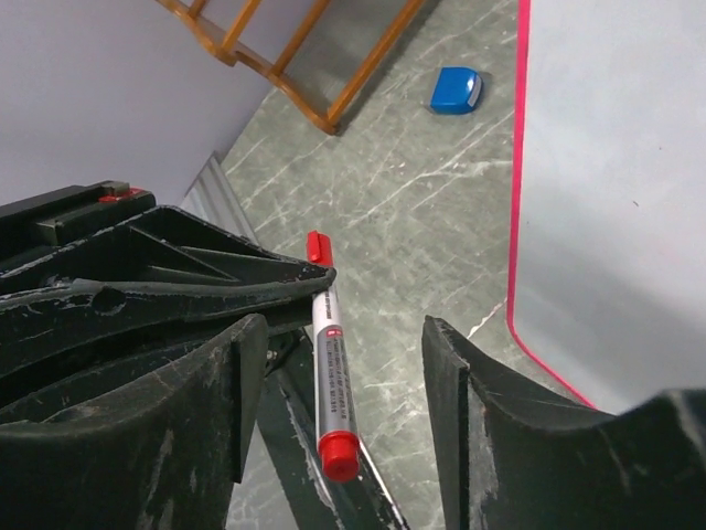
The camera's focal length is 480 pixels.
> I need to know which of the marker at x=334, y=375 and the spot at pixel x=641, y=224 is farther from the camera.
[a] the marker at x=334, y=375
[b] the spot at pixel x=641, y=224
b
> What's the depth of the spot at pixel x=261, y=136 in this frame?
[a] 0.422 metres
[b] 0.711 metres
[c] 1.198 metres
b
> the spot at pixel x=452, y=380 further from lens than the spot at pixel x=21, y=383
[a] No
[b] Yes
a
